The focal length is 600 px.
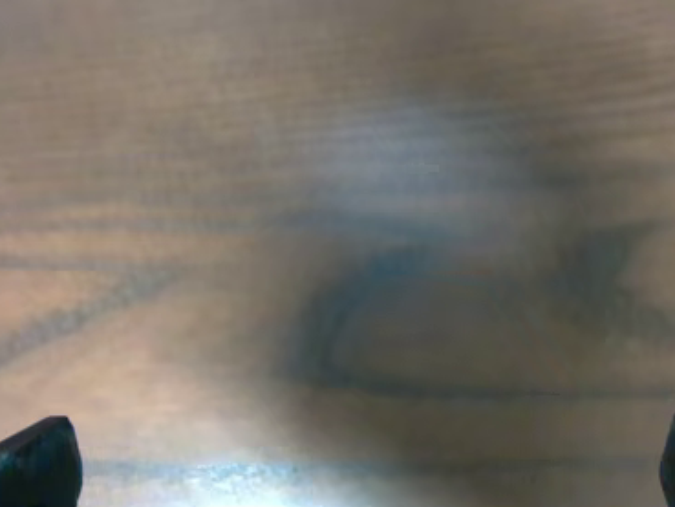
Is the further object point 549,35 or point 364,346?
point 549,35

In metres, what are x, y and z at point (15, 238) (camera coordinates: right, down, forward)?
(-0.110, -0.005, 0.208)

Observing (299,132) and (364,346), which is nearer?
(364,346)

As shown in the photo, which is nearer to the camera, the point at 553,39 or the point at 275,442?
the point at 275,442

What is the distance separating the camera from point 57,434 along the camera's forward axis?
0.302 ft

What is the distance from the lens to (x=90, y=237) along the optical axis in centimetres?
20.6

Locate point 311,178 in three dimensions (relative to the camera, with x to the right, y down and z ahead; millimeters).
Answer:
(-8, -26, 205)

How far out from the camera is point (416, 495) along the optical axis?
0.177m

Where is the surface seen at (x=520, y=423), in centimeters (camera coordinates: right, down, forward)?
(5.6, 5.2, 18.0)

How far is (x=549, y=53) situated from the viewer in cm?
21.1

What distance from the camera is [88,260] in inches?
8.05

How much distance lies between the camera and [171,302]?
198 millimetres

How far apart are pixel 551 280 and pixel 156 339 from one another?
0.426 ft

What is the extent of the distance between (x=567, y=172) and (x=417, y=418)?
0.316 ft

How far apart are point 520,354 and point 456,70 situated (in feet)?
0.336

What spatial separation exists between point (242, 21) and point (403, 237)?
10.4 cm

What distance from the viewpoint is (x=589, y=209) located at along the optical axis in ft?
0.640

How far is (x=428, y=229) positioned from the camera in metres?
0.198

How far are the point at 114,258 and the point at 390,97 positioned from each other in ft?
0.362

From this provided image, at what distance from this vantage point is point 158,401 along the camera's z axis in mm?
190
